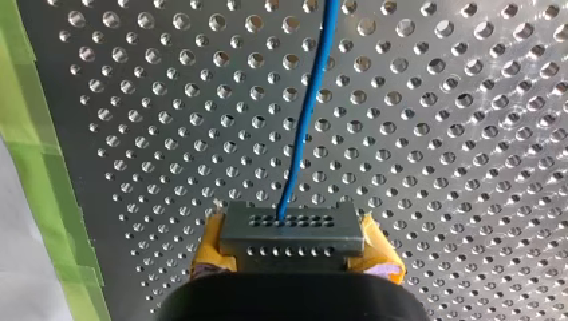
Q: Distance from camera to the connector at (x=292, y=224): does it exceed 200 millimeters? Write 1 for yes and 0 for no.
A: 0
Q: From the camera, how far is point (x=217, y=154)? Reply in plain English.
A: The camera sees point (x=217, y=154) at a depth of 272 millimeters.
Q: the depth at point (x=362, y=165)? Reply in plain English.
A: The z-distance from the camera to point (x=362, y=165) is 270 millimeters.
